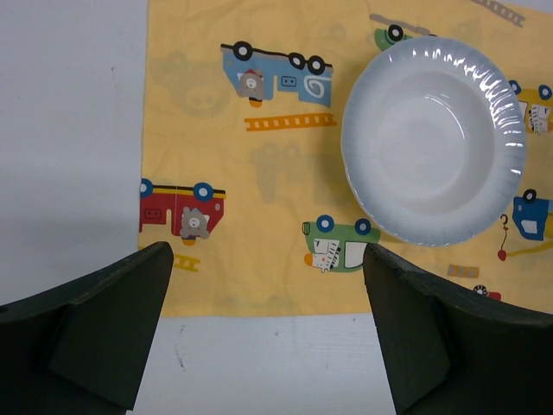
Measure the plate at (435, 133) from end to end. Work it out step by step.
Physical size ≈ 20.3 cm
Endpoints: (433, 36), (433, 245)
Size in the image = 245 - 36 = 209 px
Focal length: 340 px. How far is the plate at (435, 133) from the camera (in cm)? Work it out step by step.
Distance from the camera = focal length · physical size / size in the image = 340 · 20.3 / 209 = 33.0 cm
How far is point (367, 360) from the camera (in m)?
0.363
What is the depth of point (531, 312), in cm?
7.7
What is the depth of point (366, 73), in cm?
30.8
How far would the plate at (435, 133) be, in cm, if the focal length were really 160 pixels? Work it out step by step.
Distance from the camera = focal length · physical size / size in the image = 160 · 20.3 / 209 = 15.5 cm
